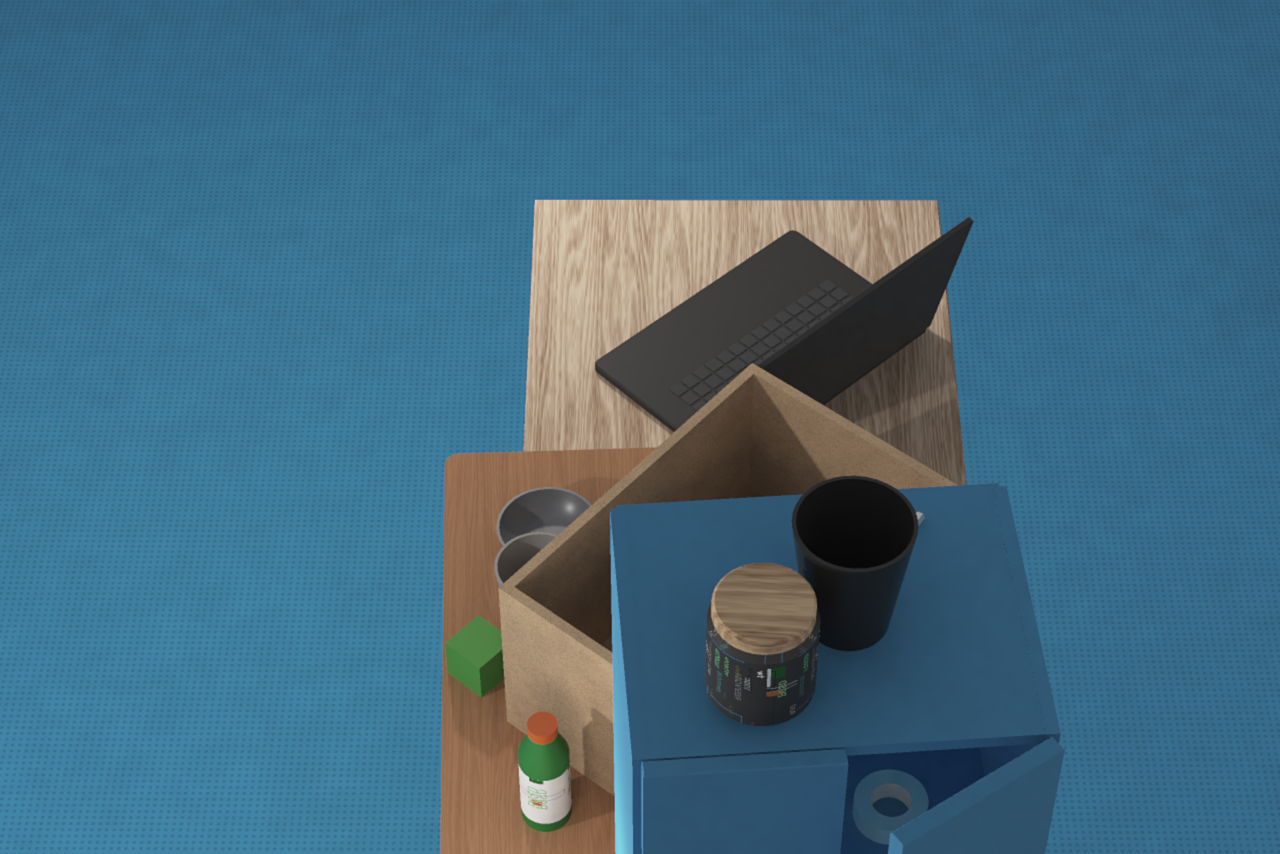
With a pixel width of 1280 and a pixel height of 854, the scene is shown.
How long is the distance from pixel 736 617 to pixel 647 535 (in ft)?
0.64

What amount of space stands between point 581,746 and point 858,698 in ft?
2.77

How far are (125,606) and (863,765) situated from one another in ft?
6.90

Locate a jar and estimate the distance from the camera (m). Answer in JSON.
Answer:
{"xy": [762, 644], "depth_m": 1.872}

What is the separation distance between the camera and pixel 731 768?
6.295 ft

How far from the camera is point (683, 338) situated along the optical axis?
3.20m

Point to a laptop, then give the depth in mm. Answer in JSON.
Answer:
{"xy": [776, 314], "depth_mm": 3229}

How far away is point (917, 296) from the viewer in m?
3.10

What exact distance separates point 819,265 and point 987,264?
134.3 centimetres

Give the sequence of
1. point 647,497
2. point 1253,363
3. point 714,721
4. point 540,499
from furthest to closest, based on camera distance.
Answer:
point 1253,363
point 540,499
point 647,497
point 714,721

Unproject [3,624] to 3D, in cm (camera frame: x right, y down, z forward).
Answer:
(-94.8, 29.4, 406.4)

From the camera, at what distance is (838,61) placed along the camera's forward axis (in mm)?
4933

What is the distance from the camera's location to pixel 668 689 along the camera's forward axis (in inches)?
77.38

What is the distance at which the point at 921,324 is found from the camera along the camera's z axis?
3.19 metres

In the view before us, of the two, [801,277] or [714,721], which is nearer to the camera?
[714,721]

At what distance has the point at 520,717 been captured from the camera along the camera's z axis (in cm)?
281.9

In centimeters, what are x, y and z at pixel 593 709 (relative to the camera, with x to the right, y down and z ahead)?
(-4.6, 28.0, 270.0)

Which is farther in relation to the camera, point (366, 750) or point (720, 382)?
point (366, 750)

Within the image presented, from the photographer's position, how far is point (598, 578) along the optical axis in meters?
2.83
